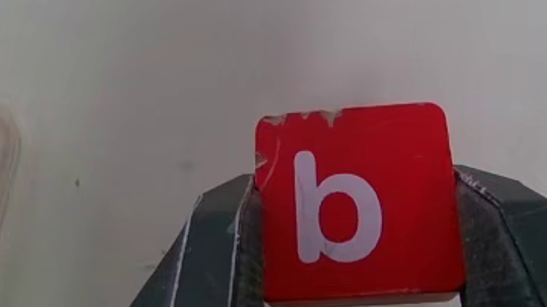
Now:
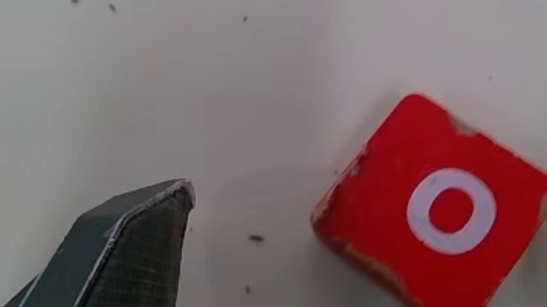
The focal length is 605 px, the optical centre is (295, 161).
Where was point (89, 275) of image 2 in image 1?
on the gripper
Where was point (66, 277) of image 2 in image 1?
on the gripper
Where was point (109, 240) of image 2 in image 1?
on the gripper
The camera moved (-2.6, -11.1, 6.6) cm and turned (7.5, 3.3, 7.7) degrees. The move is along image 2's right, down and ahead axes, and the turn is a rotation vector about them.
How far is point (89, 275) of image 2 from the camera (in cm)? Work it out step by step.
Match in image 1: it moves with the camera, so can't triangulate
Estimated depth ≈ 6.7 cm
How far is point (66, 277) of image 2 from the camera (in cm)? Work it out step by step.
Match in image 1: it moves with the camera, so can't triangulate
Estimated depth ≈ 6.7 cm
